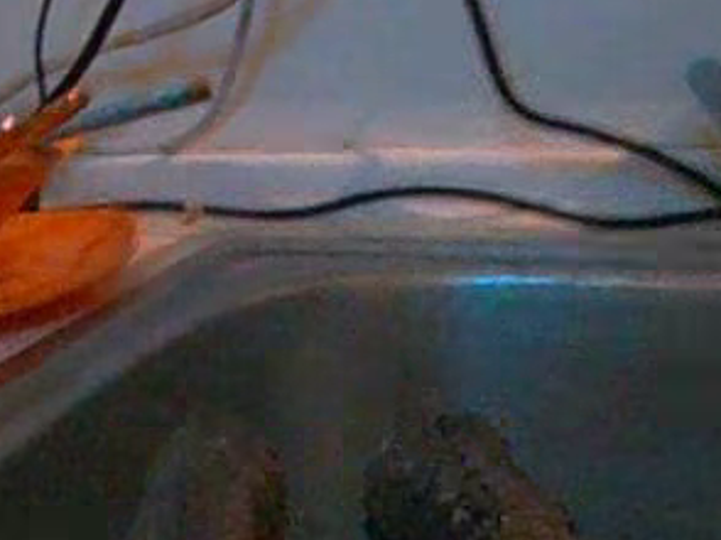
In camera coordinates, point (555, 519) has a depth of 78 millimeters.
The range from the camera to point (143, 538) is 72 millimeters.
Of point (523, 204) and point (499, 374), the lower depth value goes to point (499, 374).
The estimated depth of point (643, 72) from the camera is 490 millimeters.
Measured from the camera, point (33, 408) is 288 millimeters away.
